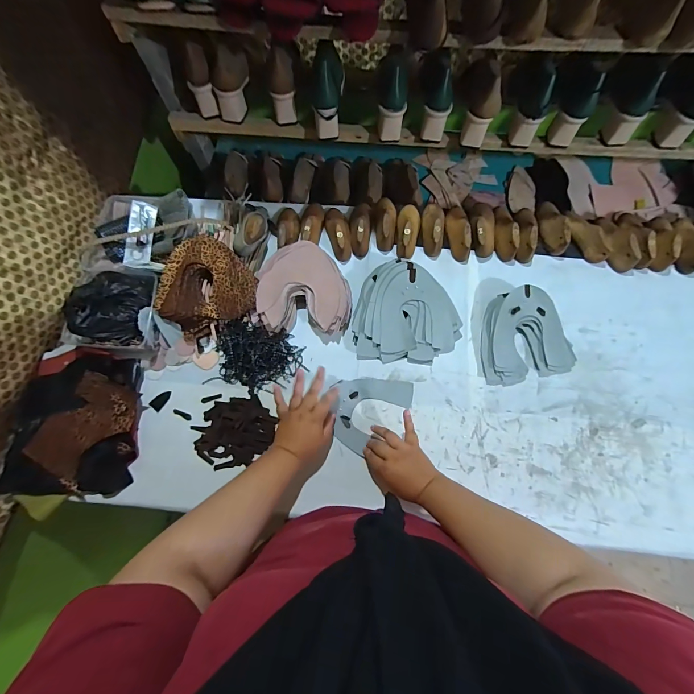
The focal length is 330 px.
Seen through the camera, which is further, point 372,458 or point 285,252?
point 285,252

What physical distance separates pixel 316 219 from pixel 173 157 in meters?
0.71

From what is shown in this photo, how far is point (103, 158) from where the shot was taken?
76.5cm

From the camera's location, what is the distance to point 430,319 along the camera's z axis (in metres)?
0.67

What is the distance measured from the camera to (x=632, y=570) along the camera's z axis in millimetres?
1261

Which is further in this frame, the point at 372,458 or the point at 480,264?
the point at 480,264

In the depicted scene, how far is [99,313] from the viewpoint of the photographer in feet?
1.99

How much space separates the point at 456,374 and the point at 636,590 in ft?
4.41

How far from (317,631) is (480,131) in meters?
0.85

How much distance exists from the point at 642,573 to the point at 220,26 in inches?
80.68

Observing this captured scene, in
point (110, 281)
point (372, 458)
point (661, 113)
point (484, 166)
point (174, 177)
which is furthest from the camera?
point (174, 177)

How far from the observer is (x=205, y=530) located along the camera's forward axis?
1.301ft

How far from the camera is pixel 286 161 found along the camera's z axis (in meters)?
1.04

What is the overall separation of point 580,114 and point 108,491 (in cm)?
114.9

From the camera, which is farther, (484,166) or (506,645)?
(484,166)

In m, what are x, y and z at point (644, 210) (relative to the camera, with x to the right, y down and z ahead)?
(0.851, -0.392, 0.959)

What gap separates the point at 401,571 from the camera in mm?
256

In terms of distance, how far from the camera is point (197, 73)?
677 millimetres

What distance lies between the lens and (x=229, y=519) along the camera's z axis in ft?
1.38

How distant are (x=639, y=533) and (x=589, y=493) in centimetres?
9.2

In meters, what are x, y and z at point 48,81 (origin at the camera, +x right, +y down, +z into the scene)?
(-0.572, -0.508, 0.628)

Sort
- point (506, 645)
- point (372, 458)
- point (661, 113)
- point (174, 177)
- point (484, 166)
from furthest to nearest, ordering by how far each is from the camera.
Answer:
point (174, 177) > point (484, 166) > point (661, 113) > point (372, 458) > point (506, 645)

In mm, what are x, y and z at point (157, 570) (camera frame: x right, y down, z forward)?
(-197, 233, 340)
